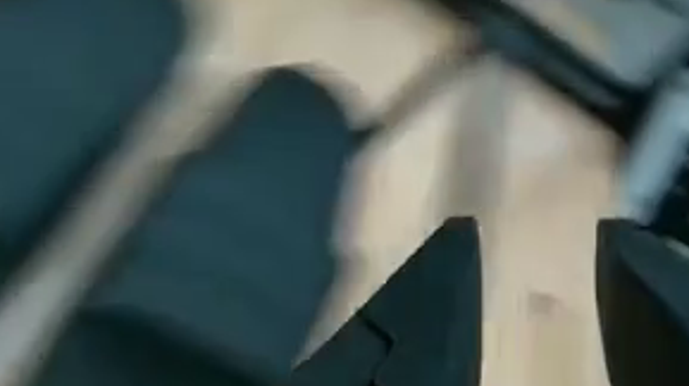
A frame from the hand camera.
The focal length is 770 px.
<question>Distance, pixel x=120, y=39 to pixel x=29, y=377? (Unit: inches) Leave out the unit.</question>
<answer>5.8</answer>
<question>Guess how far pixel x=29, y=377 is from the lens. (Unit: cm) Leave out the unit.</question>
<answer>30.1</answer>
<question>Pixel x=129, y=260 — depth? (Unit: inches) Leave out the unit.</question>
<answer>11.6</answer>
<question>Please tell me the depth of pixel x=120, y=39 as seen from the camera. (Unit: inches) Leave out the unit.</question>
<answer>14.3</answer>
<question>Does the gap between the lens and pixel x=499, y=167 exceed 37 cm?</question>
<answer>Yes.</answer>
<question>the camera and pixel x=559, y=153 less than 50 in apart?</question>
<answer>Yes.</answer>
